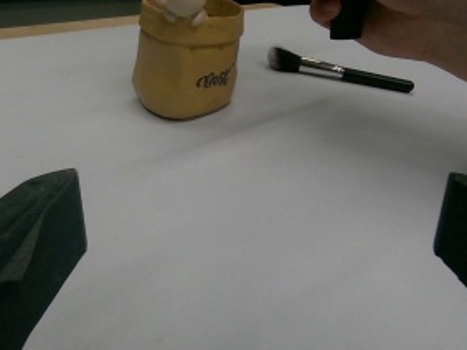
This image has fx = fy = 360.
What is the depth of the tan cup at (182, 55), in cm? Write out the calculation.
Physical span ~ 7.3 cm
Edges: (139, 50), (235, 62)
Span in pixels = sqrt((235 - 139)**2 + (62 - 50)**2) = 97 px
Depth = focal length * physical span / span in pixels = 360 * 7.3 / 97 = 27.1 cm
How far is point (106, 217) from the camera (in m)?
0.193
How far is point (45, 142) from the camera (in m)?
0.239
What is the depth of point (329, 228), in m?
0.205
